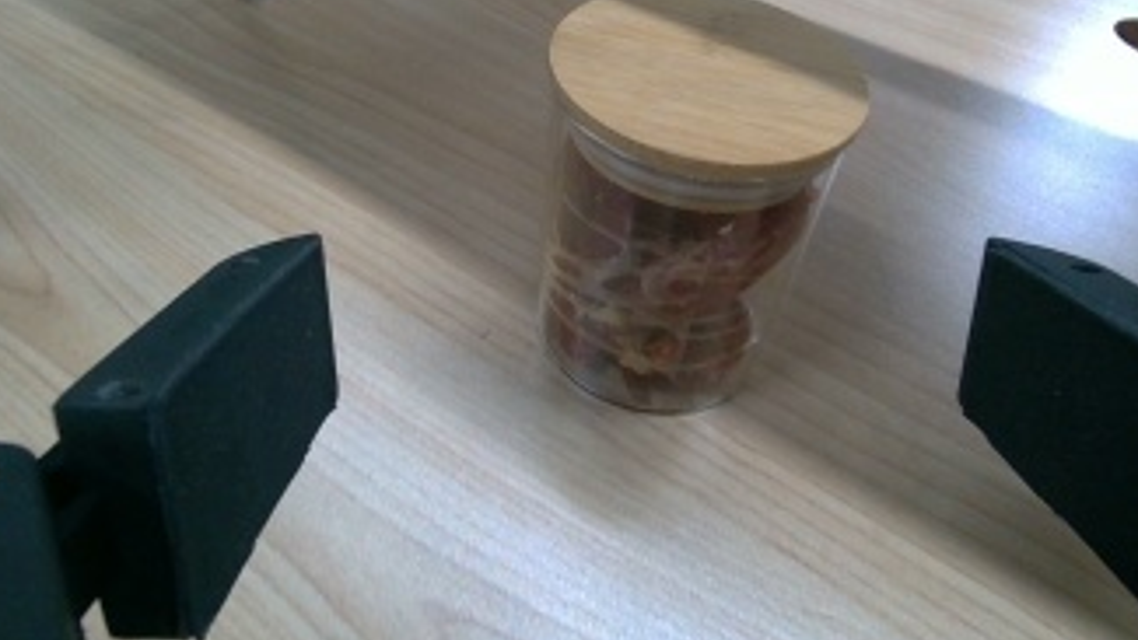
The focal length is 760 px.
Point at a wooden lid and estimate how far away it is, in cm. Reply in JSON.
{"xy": [712, 85], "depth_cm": 15.5}
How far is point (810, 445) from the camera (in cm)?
19.3
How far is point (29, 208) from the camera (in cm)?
23.0
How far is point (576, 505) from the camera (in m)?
0.176
